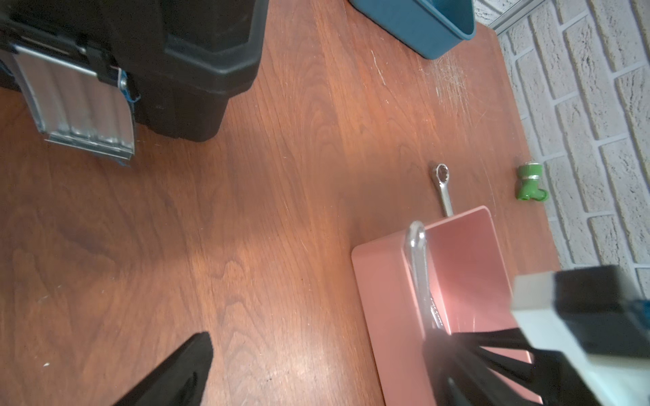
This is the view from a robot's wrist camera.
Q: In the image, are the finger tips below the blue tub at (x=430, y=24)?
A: Yes
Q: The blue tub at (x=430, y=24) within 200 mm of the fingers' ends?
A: No
